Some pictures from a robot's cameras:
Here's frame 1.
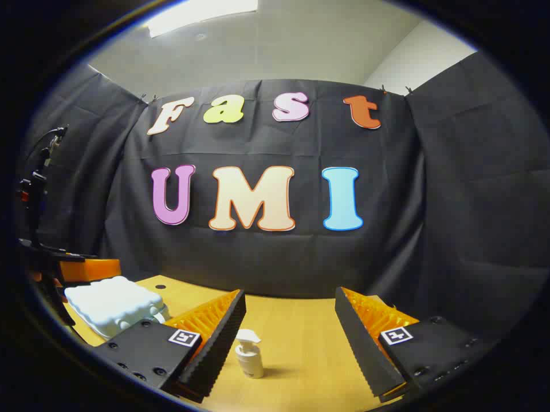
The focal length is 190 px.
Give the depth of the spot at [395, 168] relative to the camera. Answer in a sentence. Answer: From where the picture was taken, the spot at [395, 168] is about 74.8 centimeters away.
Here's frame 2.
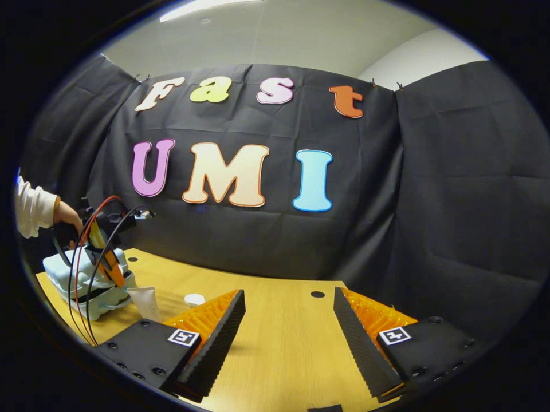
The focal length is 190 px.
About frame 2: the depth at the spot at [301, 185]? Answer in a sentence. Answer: Seen from the camera, the spot at [301, 185] lies at a depth of 79.5 centimeters.
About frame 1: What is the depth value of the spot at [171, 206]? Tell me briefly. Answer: The scene depth at the spot at [171, 206] is 82.2 centimeters.
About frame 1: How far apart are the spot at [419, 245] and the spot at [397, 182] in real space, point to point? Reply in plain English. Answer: Straight-line distance, the spot at [419, 245] to the spot at [397, 182]: 37.4 centimeters.
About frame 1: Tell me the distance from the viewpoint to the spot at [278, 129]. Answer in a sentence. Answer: The distance from the camera to the spot at [278, 129] is 87.8 centimeters.
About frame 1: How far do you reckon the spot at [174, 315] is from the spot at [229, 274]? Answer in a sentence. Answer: As the crow flies, the spot at [174, 315] to the spot at [229, 274] is 35.2 centimeters.
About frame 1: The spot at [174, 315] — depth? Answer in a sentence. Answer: The z-distance from the camera to the spot at [174, 315] is 48.9 centimeters.
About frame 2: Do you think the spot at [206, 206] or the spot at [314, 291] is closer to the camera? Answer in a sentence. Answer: Out of the spot at [206, 206] and the spot at [314, 291], closest to the camera is the spot at [314, 291].
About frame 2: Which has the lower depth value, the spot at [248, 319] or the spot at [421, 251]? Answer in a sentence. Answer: Between the spot at [421, 251] and the spot at [248, 319], the nearer to the camera turns out to be the spot at [248, 319].
